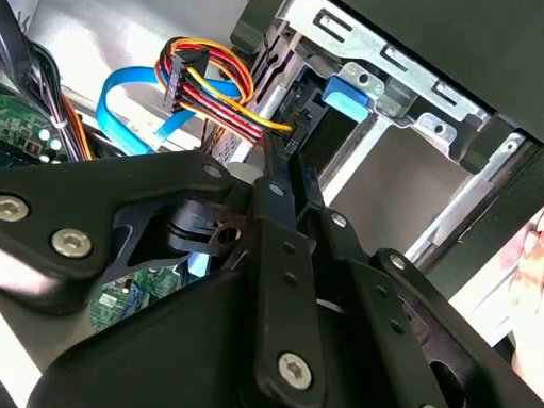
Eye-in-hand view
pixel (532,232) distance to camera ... 0.378 m
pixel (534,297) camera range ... 0.377 m
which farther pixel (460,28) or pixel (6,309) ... pixel (460,28)
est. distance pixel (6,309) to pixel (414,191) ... 0.198 m
